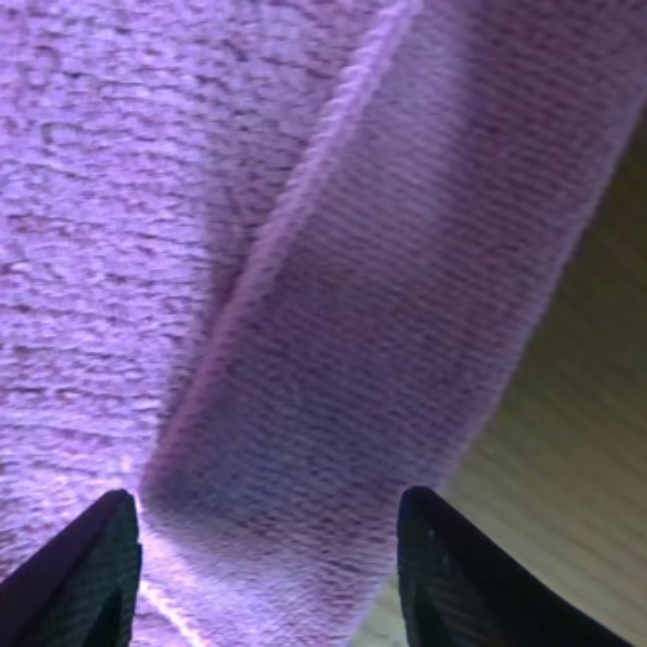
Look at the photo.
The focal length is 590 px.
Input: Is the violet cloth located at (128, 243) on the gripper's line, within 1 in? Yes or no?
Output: no
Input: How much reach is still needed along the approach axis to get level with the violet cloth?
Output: The axial distance from the jaws to the violet cloth is 0.9 in.
